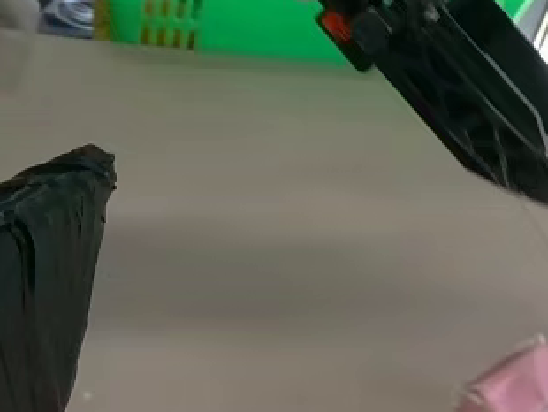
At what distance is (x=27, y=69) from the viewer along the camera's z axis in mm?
431

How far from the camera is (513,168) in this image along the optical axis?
229 mm

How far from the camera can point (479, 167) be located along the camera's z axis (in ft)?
0.781

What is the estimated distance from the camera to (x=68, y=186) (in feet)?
0.296

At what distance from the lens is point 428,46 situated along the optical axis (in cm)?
21.5

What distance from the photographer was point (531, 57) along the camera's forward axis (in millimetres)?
233

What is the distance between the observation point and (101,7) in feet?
1.608

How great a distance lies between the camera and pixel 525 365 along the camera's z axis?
0.832 ft

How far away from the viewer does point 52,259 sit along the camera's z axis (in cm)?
8.1
